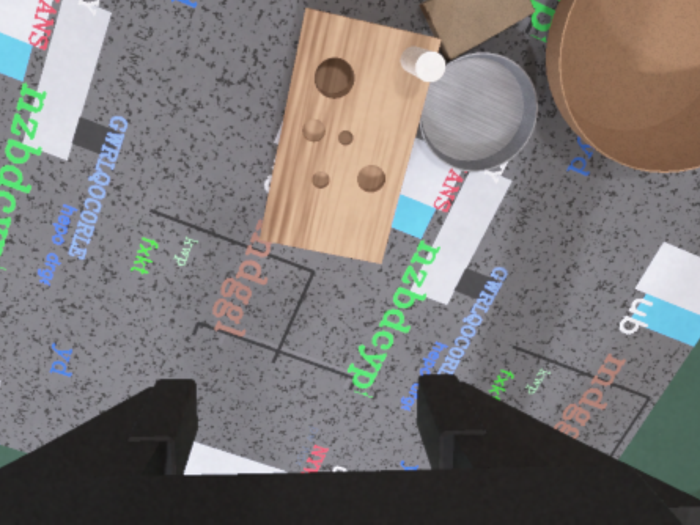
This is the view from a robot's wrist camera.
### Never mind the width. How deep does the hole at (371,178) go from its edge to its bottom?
Around 0.9 centimetres

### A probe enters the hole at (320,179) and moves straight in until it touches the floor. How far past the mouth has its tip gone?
Around 0.7 centimetres

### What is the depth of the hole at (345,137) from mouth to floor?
Around 0.8 centimetres

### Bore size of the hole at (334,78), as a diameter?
Around 2.7 centimetres

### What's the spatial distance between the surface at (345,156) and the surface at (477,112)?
Around 12.7 centimetres

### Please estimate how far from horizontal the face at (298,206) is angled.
Around 0°

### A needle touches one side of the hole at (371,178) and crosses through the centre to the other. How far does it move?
Around 2.0 centimetres

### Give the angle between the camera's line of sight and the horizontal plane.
Around 68°

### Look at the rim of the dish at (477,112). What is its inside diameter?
Around 8.7 centimetres

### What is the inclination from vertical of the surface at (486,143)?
Around 90°

